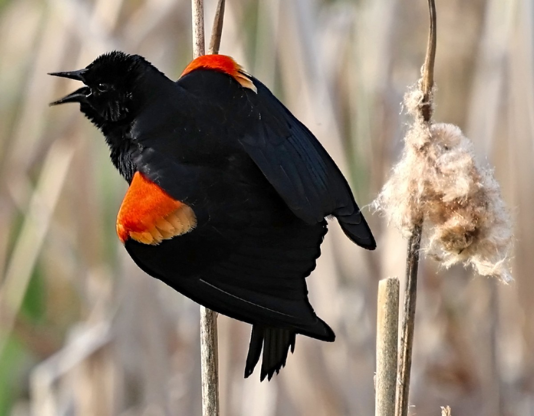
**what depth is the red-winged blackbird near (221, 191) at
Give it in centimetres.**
49.9

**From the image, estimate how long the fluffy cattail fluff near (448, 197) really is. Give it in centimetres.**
9.5

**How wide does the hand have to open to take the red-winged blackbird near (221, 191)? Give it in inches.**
4.3

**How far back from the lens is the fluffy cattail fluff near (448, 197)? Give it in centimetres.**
45.1

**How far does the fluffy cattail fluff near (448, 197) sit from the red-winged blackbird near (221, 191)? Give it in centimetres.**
11.5

